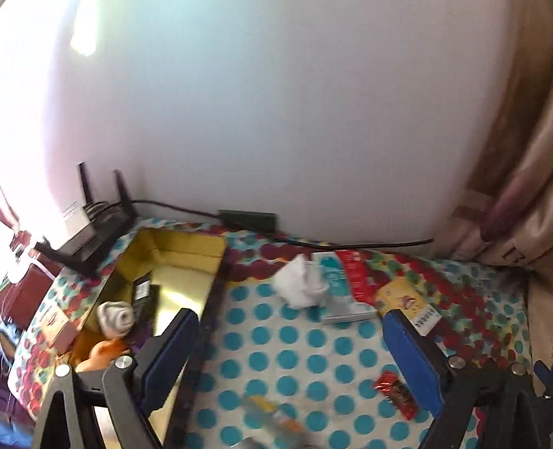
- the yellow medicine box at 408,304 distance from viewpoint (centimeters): 26.9
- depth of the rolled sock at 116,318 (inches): 9.4
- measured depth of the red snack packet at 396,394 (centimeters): 20.7
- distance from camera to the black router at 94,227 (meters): 0.381
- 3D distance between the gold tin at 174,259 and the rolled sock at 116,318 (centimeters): 14.7
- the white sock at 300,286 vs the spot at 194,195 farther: spot at 194,195
